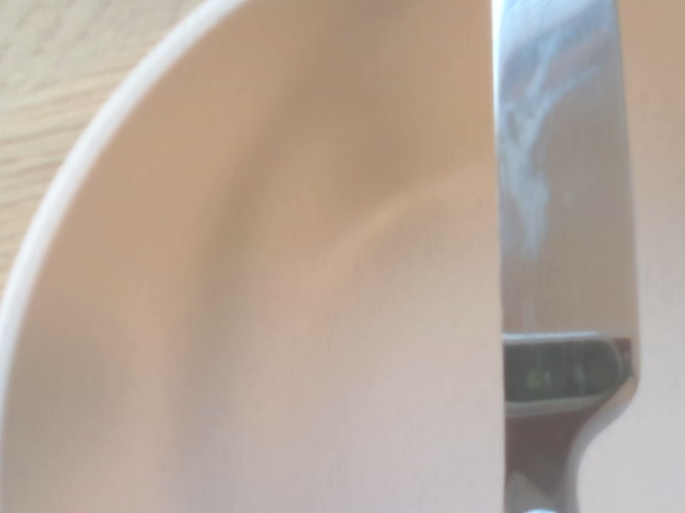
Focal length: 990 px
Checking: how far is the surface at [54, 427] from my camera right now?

176 millimetres.

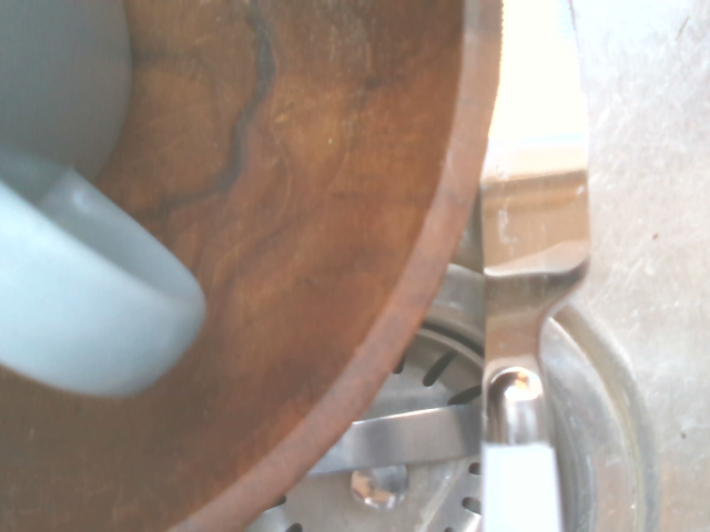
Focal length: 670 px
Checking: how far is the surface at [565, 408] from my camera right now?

139 millimetres.

